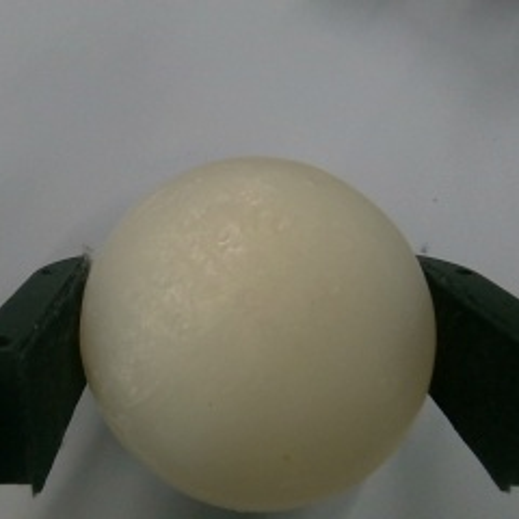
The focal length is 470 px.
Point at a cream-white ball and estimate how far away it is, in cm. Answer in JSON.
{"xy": [258, 316], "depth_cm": 7.2}
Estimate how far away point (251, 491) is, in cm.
7.2
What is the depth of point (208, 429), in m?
0.07
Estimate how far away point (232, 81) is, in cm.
14.5
